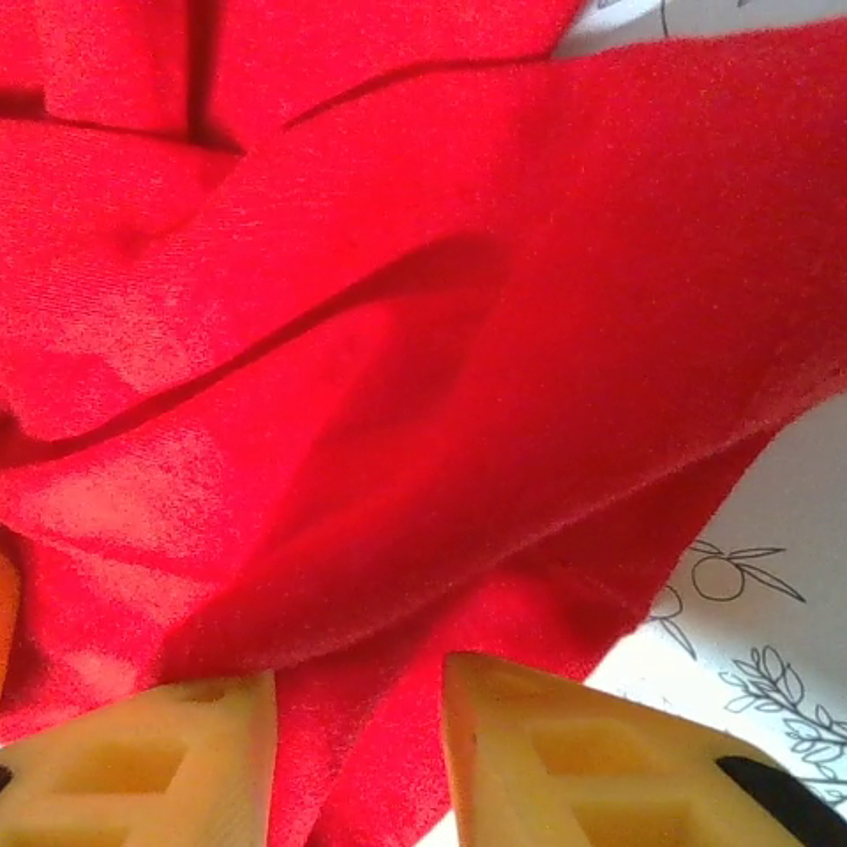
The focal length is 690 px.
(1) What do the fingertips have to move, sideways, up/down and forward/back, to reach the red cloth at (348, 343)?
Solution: Left by 0 centimetres, up by 4 centimetres, forward by 3 centimetres.
